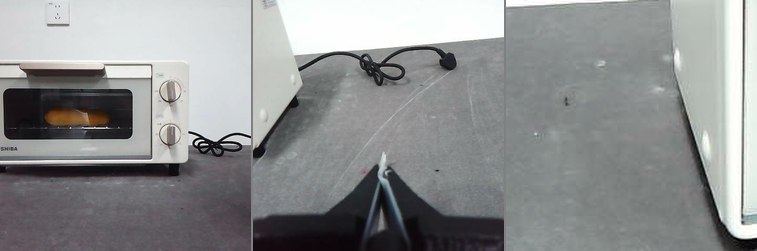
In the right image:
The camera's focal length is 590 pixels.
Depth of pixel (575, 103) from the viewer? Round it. About 49 centimetres
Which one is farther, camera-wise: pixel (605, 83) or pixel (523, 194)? Pixel (605, 83)
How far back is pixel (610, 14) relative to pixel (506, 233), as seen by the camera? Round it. About 35 centimetres
